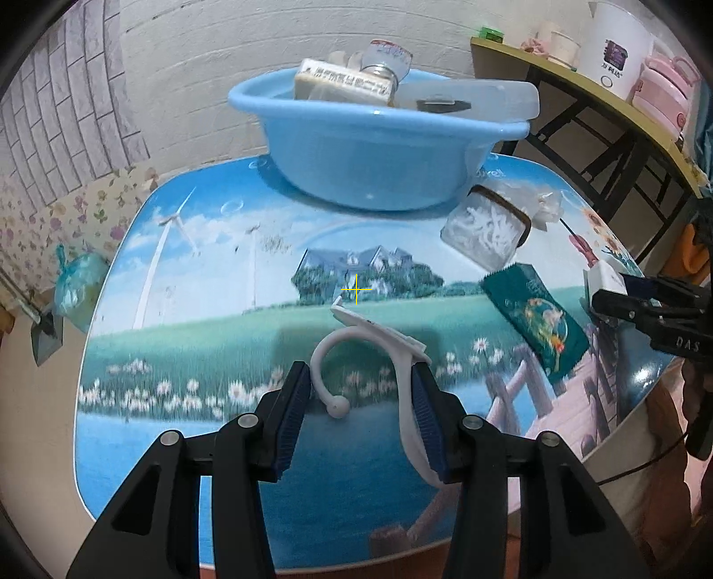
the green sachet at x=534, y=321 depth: 14.6 centimeters.
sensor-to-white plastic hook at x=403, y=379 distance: 12.4 centimeters.
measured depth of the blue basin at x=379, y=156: 14.8 centimeters.
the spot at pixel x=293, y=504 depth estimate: 9.5 centimeters.
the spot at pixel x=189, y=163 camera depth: 58.9 centimeters.
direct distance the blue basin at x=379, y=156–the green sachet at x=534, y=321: 14.0 centimeters.
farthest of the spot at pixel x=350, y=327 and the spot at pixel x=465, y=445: The spot at pixel x=350, y=327.
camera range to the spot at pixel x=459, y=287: 17.1 centimeters.
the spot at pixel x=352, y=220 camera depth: 20.3 centimeters.
